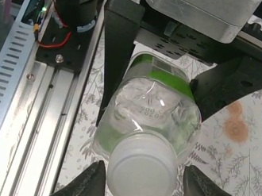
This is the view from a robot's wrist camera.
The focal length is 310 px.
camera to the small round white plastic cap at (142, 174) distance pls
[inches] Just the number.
5.4
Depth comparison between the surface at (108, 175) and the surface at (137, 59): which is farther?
surface at (137, 59)
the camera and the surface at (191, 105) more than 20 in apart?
no
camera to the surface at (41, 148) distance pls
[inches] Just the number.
17.0
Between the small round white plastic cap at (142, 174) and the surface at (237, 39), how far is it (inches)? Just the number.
3.8
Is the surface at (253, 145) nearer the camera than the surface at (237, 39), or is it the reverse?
surface at (237, 39)
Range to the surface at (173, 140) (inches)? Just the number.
6.7
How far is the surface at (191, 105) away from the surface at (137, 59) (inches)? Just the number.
2.6
